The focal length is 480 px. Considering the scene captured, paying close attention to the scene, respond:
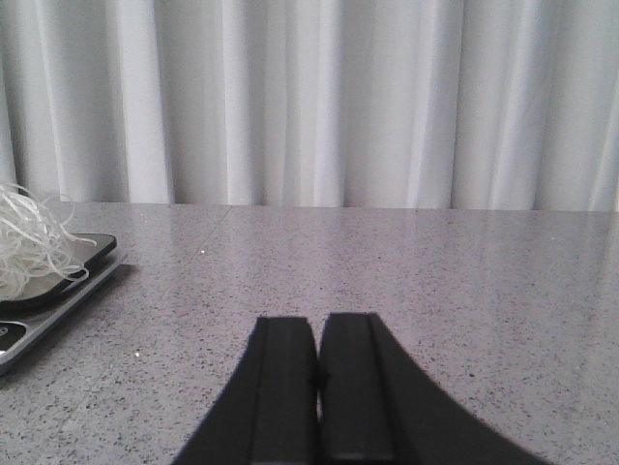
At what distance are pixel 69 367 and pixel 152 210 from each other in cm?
39.6

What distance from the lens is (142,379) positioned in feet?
1.01

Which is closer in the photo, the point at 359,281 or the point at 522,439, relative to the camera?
the point at 522,439

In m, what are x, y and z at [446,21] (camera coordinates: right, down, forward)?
(0.189, -0.270, 0.651)

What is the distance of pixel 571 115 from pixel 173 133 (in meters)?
0.59

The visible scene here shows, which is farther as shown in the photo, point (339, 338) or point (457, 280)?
point (457, 280)

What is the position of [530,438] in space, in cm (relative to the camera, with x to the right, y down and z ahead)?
(12.3, 11.9, 26.3)

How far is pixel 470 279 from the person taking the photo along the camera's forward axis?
0.47 m

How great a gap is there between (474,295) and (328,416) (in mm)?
388

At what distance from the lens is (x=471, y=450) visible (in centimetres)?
6.2

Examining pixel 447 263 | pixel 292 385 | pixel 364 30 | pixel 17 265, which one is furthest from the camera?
pixel 364 30

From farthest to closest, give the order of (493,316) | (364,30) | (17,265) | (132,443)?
(364,30) > (493,316) > (17,265) > (132,443)

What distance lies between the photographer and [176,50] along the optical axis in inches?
27.23

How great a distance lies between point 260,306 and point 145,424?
152 mm

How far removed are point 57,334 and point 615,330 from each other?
1.405ft

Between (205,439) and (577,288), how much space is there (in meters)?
0.47

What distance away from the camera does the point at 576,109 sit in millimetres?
697

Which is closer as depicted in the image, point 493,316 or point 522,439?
point 522,439

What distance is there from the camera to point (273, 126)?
71.8 centimetres

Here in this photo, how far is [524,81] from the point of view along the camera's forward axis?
2.212ft

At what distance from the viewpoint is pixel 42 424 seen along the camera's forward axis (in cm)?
26.7

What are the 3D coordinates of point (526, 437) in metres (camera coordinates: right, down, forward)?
(0.121, 0.119, 0.264)

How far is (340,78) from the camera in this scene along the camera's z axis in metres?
0.68
